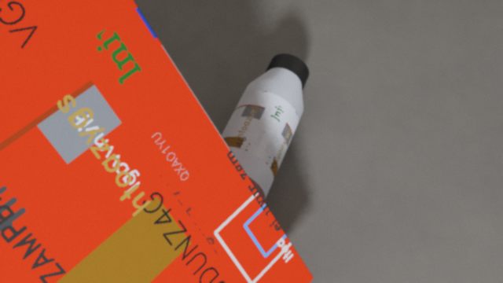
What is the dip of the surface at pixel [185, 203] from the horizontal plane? 49 degrees
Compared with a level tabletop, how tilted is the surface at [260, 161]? 39 degrees
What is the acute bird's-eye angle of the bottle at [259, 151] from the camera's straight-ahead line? 24 degrees
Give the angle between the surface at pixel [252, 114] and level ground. 9 degrees
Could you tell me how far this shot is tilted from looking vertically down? 35 degrees
